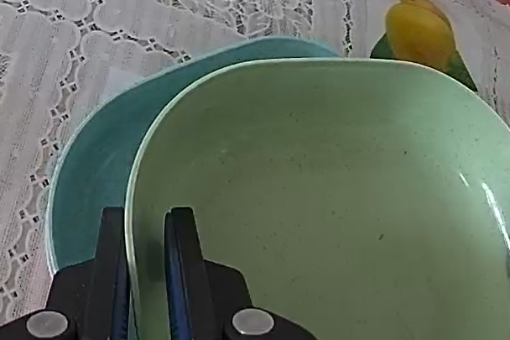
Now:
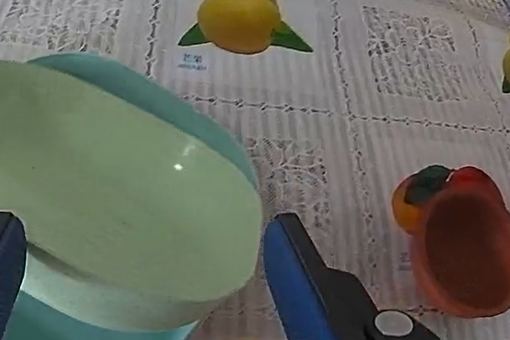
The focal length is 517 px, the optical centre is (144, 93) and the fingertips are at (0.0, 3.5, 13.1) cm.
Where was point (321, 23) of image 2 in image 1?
[485, 61]
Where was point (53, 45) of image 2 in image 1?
[244, 28]
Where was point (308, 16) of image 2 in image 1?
[475, 49]
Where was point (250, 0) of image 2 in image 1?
[428, 18]
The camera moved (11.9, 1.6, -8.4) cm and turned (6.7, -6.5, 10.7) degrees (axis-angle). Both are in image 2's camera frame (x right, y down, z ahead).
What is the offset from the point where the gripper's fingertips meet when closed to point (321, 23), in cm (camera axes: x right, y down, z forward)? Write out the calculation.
In image 1: (485, 61)
Lens distortion: too large to triangulate
Depth: about 33.5 cm
Right of the camera: about 12.0 cm
Down from the camera: about -4.7 cm
From the fingertips = (right, down, depth) - fingertips = (12.0, -4.7, 33.5) - (0.0, 3.5, 13.1) = (12.0, -8.2, 20.4) cm
Between the fingers? no
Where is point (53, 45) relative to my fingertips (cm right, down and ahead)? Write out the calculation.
In image 1: (244, 28)
Lens distortion: small
Corrected for the turn = (244, 28) rotated by (-6.7, 6.5, -10.7) degrees = (296, 64)
Shift in x = 296 - 53 = 243 px
Pixels from centre = 296 - 144 = 152 px
Depth = (focal length * move right - pixels from centre * move ahead) / shift = (517 * 11.9 - 152 * (-8.4)) / 243 = (6152.3 - (-1276.8)) / 243 = 7429.1 / 243 = 30.6 cm
Right of the camera = (x - centre x) * depth / focal length = (53 - 144) * 30.6 / 517 = -5.4 cm
Down from the camera = (y - centre y) * depth / focal length = (45 - 93) * 30.6 / 517 = -2.8 cm
From the fingertips = (right, down, depth) - fingertips = (-5.4, -2.8, 30.6) - (0.0, 3.5, 13.1) = (-5.4, -6.3, 17.5) cm
Between the fingers? no
